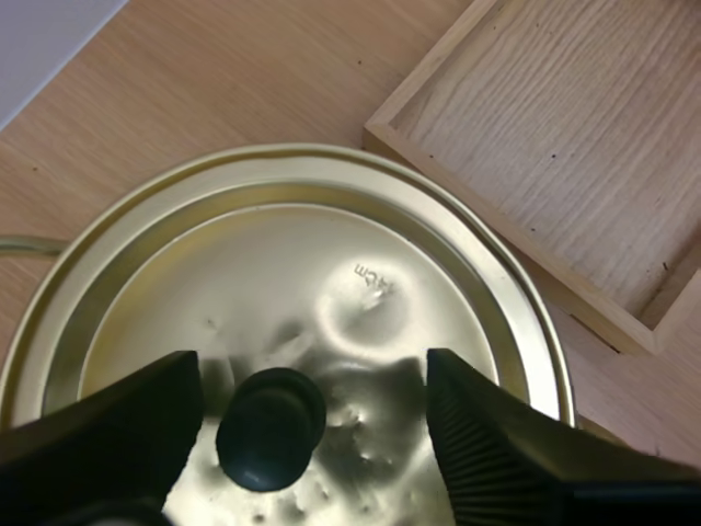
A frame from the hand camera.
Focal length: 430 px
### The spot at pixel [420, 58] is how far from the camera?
21.9 centimetres

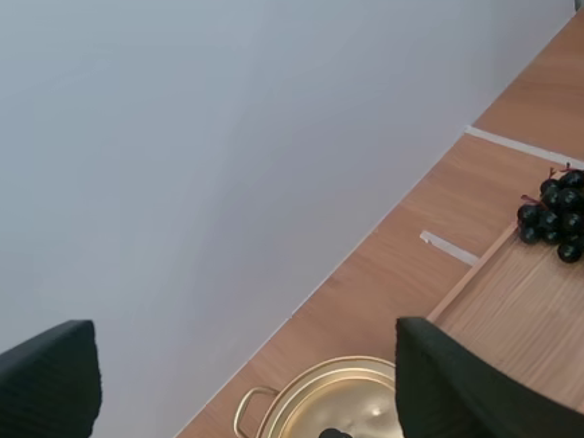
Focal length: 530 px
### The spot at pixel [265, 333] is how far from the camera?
61.3 centimetres

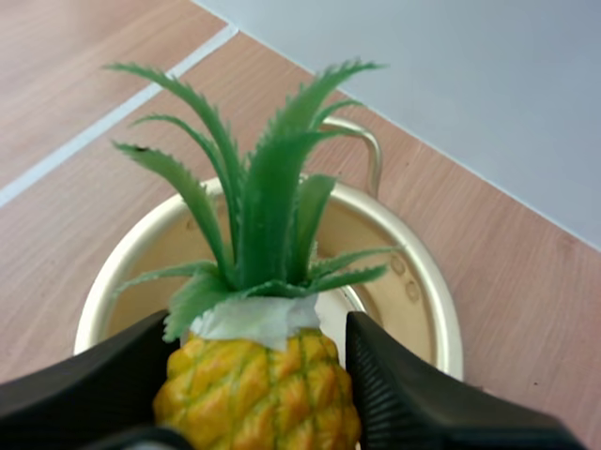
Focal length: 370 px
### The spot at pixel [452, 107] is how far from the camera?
28.4 centimetres

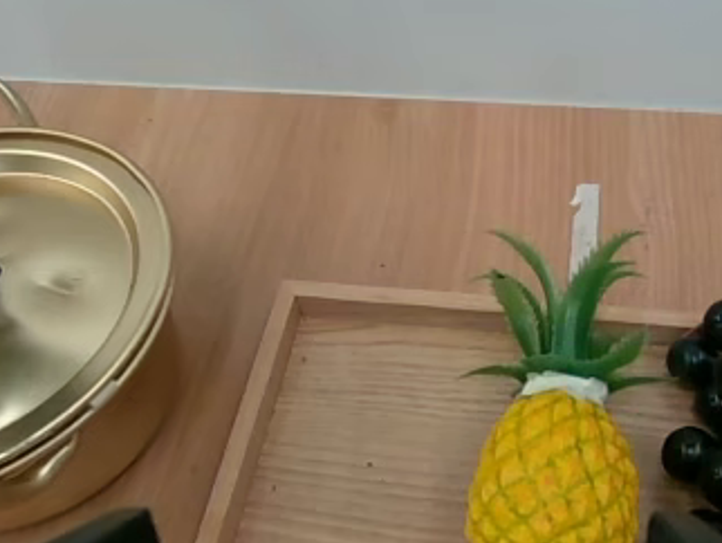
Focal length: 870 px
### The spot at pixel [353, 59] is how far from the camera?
47.4 centimetres

